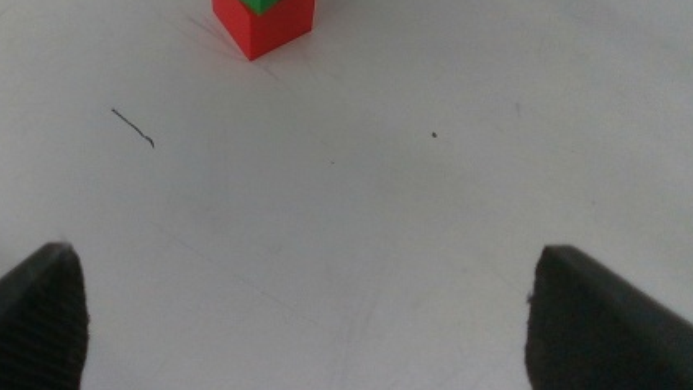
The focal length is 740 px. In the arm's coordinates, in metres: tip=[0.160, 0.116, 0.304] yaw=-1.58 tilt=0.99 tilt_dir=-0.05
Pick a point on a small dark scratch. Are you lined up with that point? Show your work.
Small dark scratch: pixel (133, 126)
Going straight down, the gripper lands: below the image
Error right in the image: about -0.077 m
Error up in the image: about 0.211 m
Image right, in the arm's axes = (cos(yaw), sin(yaw)) = (cos(-1.58), sin(-1.58)) = (-0.009, -1.000)
Image up, in the arm's axes = (-sin(yaw), cos(yaw)) = (1.000, -0.009)
Move = error right * image right + error up * image up = -0.077 * (-0.009, -1.000) + 0.211 * (1.000, -0.009) = (0.212, 0.075) m
Goal = tip + move = (0.160, 0.116) + (0.212, 0.075) = (0.372, 0.191) m
Length of the move = sqrt(0.212^2 + 0.075^2) = 0.225 m
Lined up (within 0.02 m)? 0.225 >= 0.02, so no
